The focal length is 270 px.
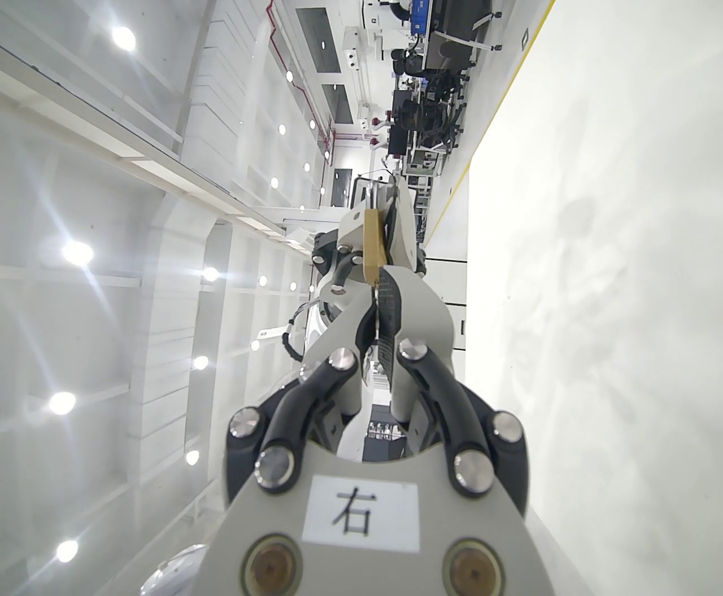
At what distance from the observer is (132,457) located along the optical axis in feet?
11.54

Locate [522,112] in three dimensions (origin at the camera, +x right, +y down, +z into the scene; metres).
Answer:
(0.232, -0.256, 0.397)

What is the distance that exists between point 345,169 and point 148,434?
7024mm

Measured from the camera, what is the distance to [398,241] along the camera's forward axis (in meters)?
0.21

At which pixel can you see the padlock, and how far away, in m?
(374,245), 0.200 m

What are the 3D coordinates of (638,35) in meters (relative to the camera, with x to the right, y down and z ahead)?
(0.208, -0.191, 0.183)

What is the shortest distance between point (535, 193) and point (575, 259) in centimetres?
12.3

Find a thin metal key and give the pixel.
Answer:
(376,296)

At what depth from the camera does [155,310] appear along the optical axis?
361.1 cm

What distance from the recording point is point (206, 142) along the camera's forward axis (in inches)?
157.47

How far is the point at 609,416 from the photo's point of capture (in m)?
0.22

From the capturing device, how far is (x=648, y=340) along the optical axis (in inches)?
7.25

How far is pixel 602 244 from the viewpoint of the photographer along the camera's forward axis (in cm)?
23.3

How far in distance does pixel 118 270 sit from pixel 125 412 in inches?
80.89

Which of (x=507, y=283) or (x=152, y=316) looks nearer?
(x=507, y=283)

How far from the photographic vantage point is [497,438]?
7.7 cm

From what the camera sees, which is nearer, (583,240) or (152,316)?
(583,240)

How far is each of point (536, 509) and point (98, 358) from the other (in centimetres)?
467.0

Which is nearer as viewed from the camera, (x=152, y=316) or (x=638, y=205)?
(x=638, y=205)
